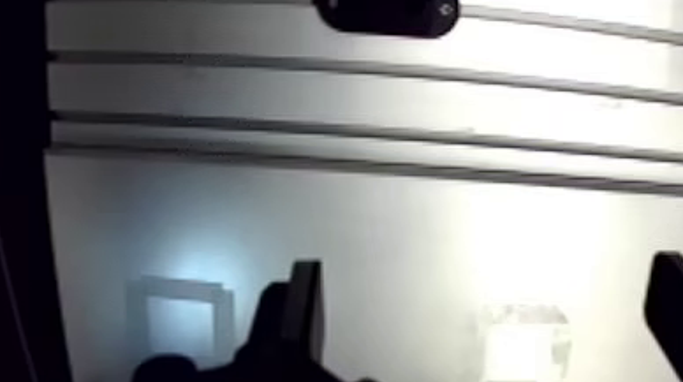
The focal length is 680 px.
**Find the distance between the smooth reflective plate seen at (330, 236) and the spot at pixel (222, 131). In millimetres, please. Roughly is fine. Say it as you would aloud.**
One hundred twenty millimetres

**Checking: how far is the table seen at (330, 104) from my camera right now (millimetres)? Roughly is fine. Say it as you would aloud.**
Five hundred eighteen millimetres

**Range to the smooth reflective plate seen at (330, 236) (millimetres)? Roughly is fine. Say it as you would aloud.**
Five hundred forty-two millimetres

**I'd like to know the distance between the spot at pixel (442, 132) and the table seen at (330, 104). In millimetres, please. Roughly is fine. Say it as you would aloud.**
Ninety-one millimetres

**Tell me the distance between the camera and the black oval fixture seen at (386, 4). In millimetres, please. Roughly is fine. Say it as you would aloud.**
Four hundred seventy-seven millimetres

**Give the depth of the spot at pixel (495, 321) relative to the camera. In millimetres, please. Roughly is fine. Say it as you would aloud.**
Five hundred sixty-two millimetres

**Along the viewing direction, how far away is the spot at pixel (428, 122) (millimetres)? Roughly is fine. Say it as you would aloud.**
Five hundred twenty millimetres

